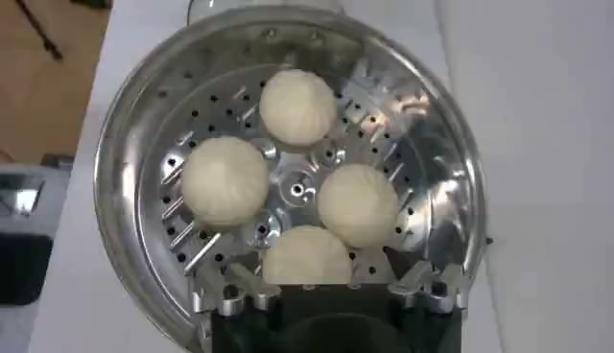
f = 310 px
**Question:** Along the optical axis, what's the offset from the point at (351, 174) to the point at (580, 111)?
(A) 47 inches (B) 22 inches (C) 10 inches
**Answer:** C

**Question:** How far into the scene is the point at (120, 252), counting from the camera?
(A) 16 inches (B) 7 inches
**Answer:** B

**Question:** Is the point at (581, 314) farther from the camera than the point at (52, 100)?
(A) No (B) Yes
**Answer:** A

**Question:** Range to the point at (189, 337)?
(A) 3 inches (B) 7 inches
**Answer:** B

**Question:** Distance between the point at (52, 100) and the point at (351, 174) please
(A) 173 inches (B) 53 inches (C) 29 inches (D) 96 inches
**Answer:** B

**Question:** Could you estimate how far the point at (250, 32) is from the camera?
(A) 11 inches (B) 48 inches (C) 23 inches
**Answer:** A

